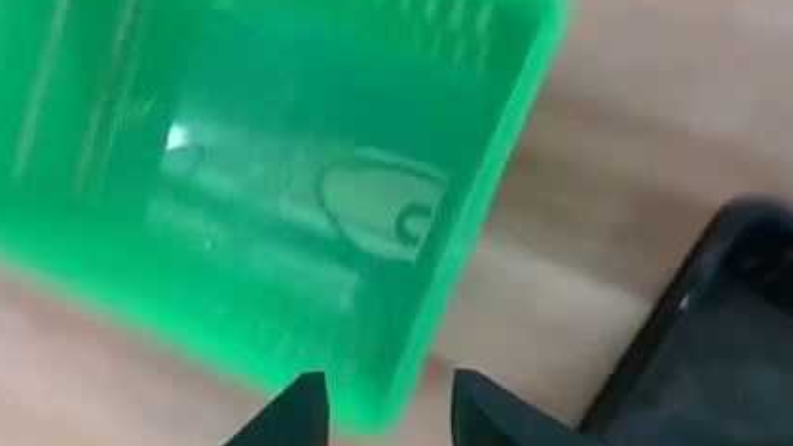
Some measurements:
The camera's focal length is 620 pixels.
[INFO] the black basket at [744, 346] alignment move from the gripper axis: 11.8 cm right and 2.7 cm down
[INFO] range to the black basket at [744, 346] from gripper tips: 14.4 cm
